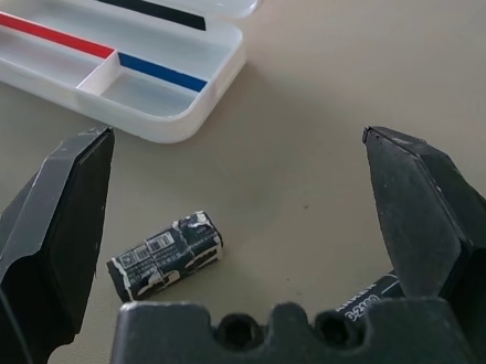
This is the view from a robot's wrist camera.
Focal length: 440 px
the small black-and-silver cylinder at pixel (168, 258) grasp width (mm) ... 19
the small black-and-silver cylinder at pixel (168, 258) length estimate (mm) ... 43
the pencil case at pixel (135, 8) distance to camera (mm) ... 288
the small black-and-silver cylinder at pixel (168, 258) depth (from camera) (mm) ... 163
